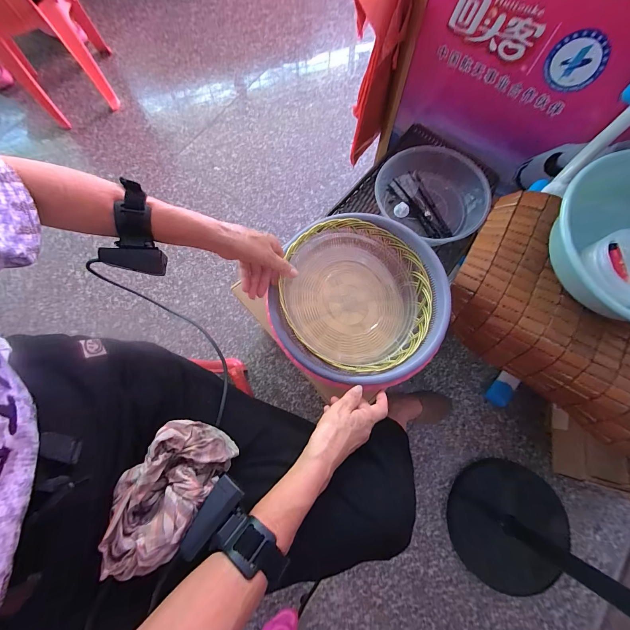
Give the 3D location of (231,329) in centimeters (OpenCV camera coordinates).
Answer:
(-25.1, 4.5, 89.5)

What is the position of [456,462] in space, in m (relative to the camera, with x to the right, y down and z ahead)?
(0.378, 0.393, 0.788)

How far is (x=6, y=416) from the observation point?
8.26 inches

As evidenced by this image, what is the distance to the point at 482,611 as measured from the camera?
68.0 centimetres

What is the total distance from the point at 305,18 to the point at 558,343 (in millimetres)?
1469

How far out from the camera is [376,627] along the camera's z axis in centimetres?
67.6

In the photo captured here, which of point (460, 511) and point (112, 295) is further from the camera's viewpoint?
point (112, 295)

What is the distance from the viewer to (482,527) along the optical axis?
2.402ft

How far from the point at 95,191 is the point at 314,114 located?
100.5 cm

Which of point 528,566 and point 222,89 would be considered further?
point 222,89

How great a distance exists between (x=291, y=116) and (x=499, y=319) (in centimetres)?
101.4

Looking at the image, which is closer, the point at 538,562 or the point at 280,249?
the point at 280,249

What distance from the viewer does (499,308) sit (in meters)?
0.521

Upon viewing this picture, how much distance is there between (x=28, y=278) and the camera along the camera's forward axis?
909 mm

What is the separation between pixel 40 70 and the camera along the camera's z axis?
1.072 m

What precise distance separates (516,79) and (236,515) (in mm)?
833

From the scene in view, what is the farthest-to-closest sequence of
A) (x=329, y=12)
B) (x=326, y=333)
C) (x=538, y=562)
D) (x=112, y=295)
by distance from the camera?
1. (x=329, y=12)
2. (x=112, y=295)
3. (x=538, y=562)
4. (x=326, y=333)

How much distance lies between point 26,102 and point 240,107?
0.779 m

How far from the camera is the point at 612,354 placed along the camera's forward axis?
1.590 ft

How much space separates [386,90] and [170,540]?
874 millimetres

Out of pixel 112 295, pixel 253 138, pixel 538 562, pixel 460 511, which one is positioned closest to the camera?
pixel 538 562

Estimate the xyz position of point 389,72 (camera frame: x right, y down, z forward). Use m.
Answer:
(0.159, -0.516, 0.631)

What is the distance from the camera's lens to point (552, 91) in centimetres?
54.3
